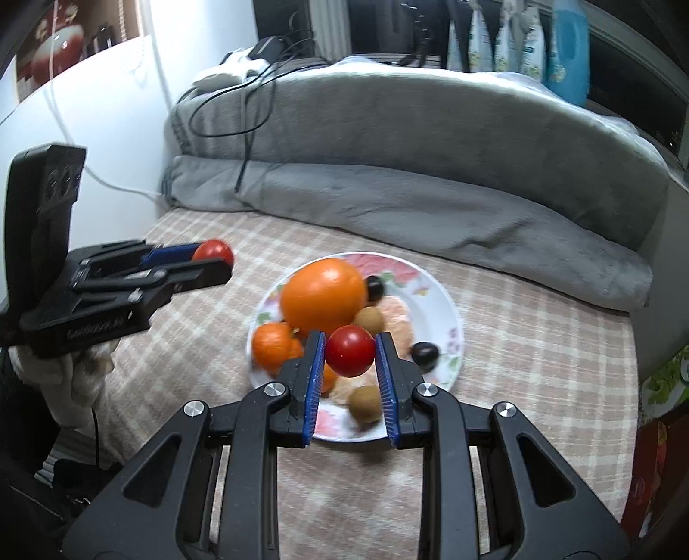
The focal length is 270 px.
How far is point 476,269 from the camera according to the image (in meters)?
0.281

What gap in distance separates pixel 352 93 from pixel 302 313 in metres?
0.250

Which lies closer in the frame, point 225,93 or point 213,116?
point 225,93

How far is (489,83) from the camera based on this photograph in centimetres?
19.1

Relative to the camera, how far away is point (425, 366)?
0.185 meters

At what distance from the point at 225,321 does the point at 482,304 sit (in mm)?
277

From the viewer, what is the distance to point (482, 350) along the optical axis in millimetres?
216

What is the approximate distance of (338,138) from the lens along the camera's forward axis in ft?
1.024

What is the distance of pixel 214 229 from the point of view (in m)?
0.387

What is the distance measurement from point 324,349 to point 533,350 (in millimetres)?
217

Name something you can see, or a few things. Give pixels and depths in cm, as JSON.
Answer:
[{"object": "smaller red tomato", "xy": [350, 350], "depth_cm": 11.2}, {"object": "floral white plate", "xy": [448, 301], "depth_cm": 21.8}]

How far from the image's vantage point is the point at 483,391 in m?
0.190

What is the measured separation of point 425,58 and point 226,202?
0.410 m

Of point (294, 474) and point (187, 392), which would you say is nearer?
point (294, 474)

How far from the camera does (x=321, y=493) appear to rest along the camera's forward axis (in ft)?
0.479

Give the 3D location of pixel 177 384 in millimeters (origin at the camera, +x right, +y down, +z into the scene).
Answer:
(-172, 115, 211)

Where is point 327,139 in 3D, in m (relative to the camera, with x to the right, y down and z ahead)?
(-0.026, -0.175, 0.321)

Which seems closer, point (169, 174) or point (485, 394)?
point (485, 394)
